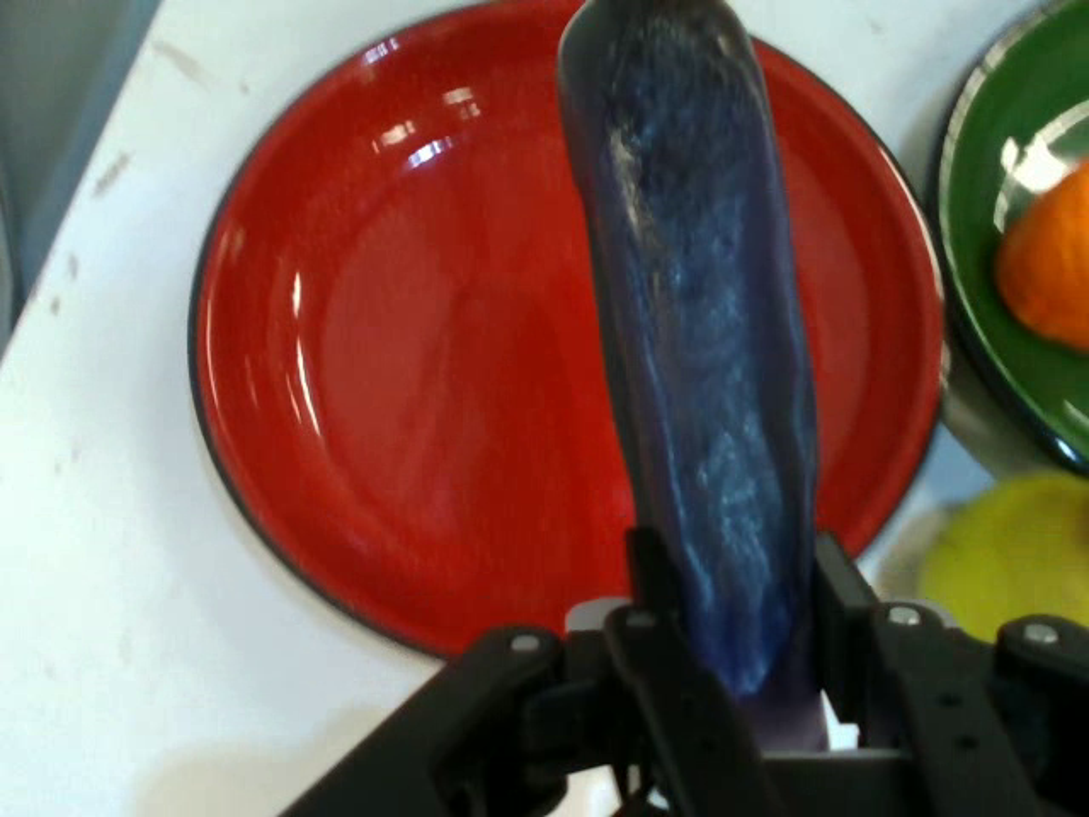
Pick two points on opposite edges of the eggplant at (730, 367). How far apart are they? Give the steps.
Physical size ≈ 3.2 cm
Endpoints: (609, 389), (807, 354)
Size in the image = √((807 - 609)² + (389 - 354)²) = 201 px
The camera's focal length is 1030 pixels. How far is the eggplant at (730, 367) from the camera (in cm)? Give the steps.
Distance from the camera = focal length × physical size / size in the image = 1030 × 3.2 / 201 = 16.4 cm
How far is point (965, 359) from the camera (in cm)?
33.7
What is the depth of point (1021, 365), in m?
0.34
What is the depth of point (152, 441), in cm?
35.5
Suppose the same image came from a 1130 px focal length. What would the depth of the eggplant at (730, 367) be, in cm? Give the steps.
Distance from the camera = focal length × physical size / size in the image = 1130 × 3.2 / 201 = 18.0 cm
